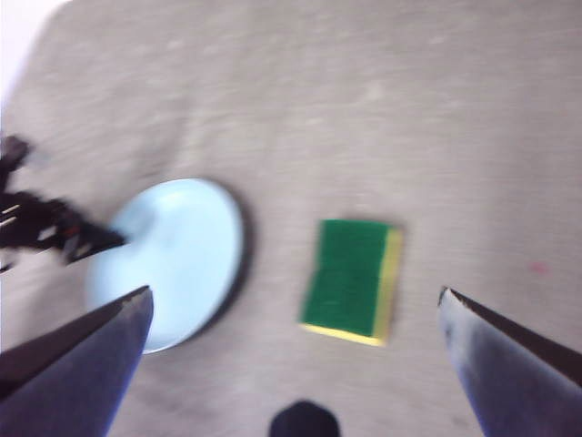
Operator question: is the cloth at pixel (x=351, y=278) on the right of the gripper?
Yes.
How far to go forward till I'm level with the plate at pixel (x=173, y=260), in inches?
Roughly 12.2 in.
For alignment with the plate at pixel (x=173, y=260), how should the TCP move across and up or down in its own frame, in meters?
Left 0.144 m, down 0.146 m.
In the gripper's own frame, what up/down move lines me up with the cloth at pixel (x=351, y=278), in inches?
Down 4.1 in.
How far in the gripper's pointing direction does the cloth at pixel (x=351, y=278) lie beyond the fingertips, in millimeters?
Roughly 196 mm.
